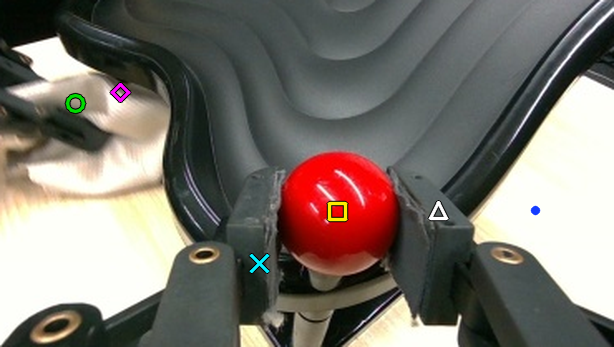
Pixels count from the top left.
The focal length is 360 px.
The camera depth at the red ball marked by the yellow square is 87 mm.
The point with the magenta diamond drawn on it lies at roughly 234 mm from the camera.
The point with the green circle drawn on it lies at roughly 232 mm from the camera.
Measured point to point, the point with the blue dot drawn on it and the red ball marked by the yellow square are 252 mm apart.
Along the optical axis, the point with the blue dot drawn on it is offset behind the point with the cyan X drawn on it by 201 mm.
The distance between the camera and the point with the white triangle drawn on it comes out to 80 mm.
